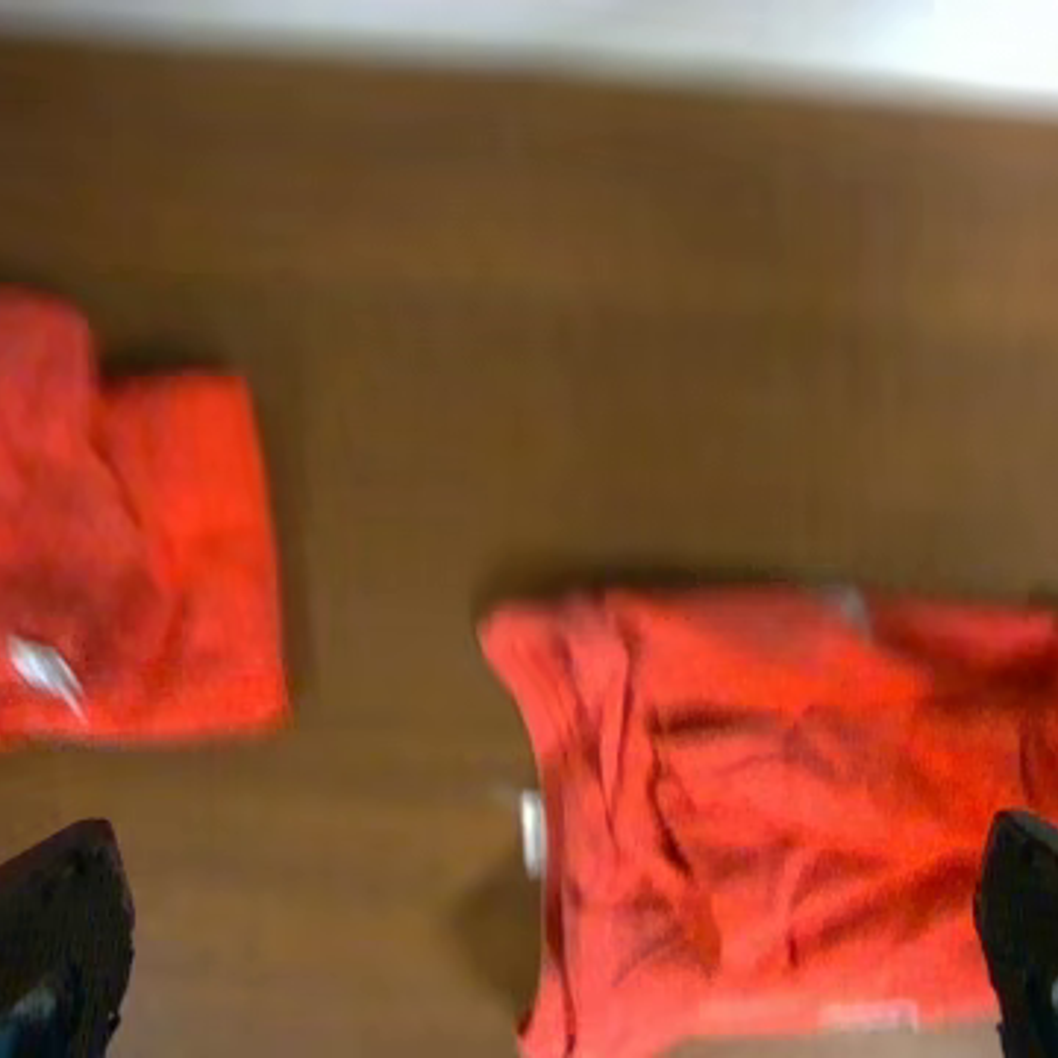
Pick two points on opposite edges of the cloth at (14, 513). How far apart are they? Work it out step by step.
Real size ≈ 21.7 cm
Edges: (9, 288), (19, 738)
Size in the image = √((19 - 9)² + (738 - 288)²) = 450 px
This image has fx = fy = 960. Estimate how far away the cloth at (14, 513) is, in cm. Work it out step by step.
Depth = focal length × real size / size in the image = 960 × 21.7 / 450 = 46.3 cm
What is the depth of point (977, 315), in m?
0.531
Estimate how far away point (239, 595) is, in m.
0.463
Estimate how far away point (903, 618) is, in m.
0.488
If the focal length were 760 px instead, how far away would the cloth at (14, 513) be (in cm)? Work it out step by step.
Depth = focal length × real size / size in the image = 760 × 21.7 / 450 = 36.6 cm
